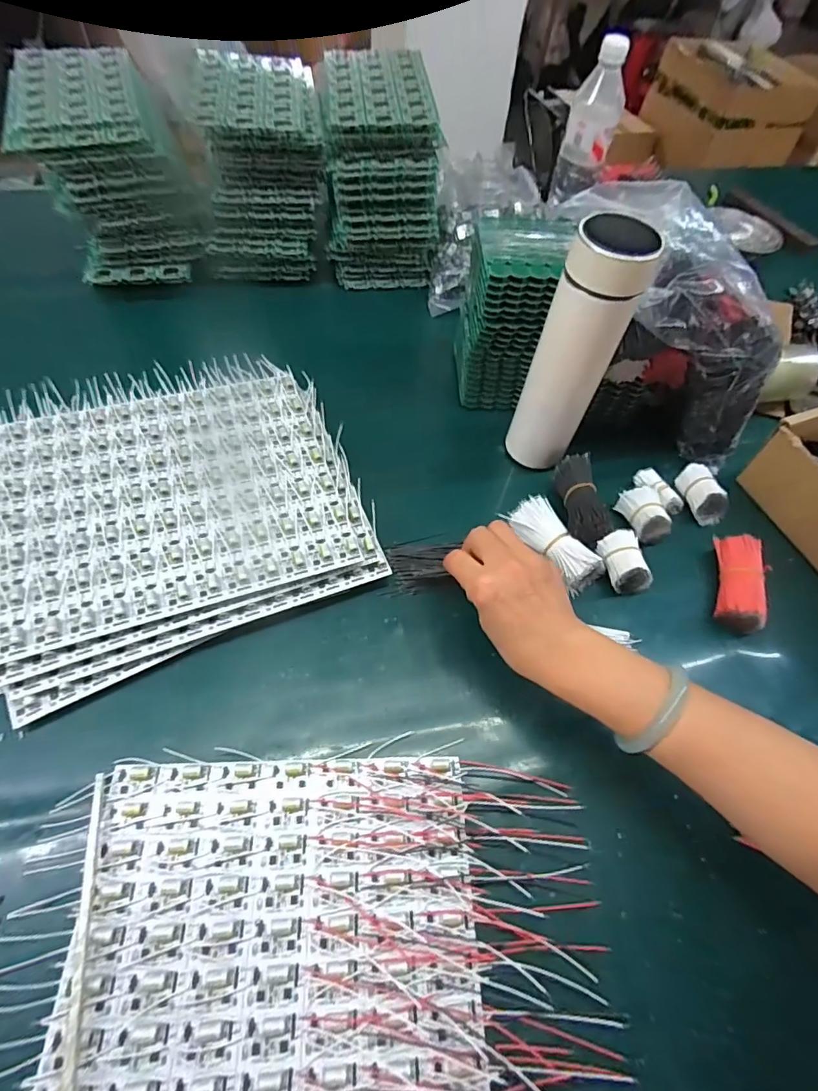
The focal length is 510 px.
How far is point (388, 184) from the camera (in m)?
0.592
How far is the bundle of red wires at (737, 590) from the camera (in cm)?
45.7
